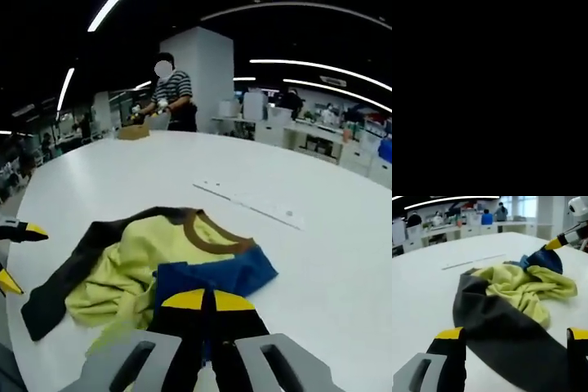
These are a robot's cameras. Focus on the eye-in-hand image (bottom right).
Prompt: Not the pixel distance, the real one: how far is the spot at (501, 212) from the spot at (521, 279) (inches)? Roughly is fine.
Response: Approx. 180 in

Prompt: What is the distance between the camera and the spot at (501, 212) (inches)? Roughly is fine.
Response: Approx. 149 in

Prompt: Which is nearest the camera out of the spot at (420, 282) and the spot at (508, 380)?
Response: The spot at (508, 380)

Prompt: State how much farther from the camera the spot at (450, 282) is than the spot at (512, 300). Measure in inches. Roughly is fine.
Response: Approx. 5 in

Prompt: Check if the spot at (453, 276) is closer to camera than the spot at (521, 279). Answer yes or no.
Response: No

